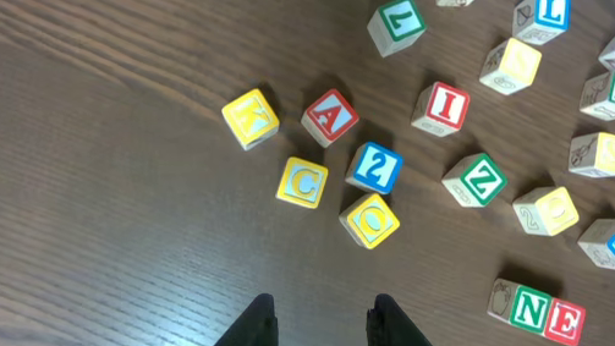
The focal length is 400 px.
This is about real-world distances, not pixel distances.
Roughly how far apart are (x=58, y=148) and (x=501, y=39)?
36.5 cm

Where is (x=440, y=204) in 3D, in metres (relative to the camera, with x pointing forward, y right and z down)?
(0.319, 0.108, 0.026)

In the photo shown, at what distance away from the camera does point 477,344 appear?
313 millimetres

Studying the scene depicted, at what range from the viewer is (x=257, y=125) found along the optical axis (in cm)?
27.7

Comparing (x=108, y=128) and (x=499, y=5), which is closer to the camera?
(x=108, y=128)

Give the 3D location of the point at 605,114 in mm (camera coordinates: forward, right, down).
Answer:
(333, 258, -51)

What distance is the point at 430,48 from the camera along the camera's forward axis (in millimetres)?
330

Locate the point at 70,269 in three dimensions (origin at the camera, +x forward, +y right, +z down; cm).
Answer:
(28.2, -16.7, 6.8)

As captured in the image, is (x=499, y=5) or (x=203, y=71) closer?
(x=203, y=71)

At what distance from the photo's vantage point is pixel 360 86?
0.32 meters

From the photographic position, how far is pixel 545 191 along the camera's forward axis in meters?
0.31

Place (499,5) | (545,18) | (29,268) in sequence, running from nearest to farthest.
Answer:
(29,268) → (545,18) → (499,5)

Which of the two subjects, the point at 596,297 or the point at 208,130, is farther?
the point at 596,297

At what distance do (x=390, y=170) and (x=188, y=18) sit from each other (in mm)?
192

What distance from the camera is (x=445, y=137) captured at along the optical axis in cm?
32.5

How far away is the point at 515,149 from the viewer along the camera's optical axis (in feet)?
1.09

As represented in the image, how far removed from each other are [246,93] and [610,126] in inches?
12.66

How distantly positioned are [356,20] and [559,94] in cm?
19.1

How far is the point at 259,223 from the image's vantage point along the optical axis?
0.30 meters

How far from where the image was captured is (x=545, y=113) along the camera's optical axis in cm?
33.8

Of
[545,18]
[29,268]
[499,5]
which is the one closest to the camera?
[29,268]

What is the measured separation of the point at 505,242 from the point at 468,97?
4.93 inches

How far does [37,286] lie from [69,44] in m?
0.17
